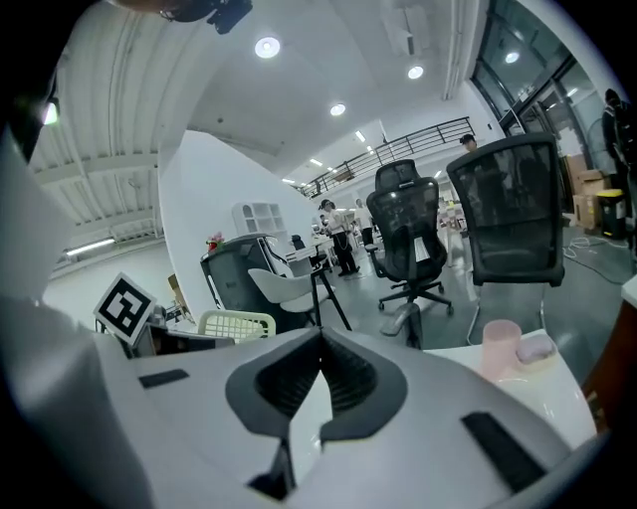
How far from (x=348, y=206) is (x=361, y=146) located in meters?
2.62

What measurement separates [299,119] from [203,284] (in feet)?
20.61

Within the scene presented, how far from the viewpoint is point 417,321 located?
0.24 metres

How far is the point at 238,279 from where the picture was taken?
1.12 metres

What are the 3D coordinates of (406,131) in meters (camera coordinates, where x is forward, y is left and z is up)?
(4.144, -3.136, 4.528)

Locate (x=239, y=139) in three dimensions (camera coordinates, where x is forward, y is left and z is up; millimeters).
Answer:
(4720, 3288, 4639)

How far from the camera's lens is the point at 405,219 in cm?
91.6

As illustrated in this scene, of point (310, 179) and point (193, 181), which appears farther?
point (310, 179)

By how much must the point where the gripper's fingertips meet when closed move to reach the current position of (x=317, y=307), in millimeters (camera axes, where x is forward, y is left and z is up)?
(843, 20, -294)

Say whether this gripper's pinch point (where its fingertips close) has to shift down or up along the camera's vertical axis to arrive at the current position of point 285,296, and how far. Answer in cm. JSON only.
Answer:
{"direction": "down", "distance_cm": 21.4}

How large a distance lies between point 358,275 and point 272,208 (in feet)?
7.34

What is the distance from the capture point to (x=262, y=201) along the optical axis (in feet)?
9.99

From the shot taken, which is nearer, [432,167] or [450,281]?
[450,281]

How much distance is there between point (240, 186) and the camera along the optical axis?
2.66 m

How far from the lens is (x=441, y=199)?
166.3 centimetres

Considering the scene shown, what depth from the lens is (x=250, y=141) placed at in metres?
5.01

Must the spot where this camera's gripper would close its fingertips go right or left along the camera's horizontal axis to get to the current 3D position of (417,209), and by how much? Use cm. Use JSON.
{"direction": "right", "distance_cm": 64.6}

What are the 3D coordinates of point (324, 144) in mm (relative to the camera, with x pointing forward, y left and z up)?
(5412, -159, 4578)

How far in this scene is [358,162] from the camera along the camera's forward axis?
536.1 centimetres

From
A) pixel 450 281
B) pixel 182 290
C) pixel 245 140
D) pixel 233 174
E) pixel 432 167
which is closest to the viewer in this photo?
pixel 182 290

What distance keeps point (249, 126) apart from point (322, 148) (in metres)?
3.03

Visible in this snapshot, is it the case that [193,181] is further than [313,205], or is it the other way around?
[313,205]

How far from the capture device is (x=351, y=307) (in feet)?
5.38

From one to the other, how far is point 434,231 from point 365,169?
5.67m

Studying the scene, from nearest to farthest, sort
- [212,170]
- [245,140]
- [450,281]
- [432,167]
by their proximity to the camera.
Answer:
[450,281]
[212,170]
[432,167]
[245,140]

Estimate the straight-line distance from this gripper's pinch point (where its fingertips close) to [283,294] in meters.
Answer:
0.86

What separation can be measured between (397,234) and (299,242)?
280.8 centimetres
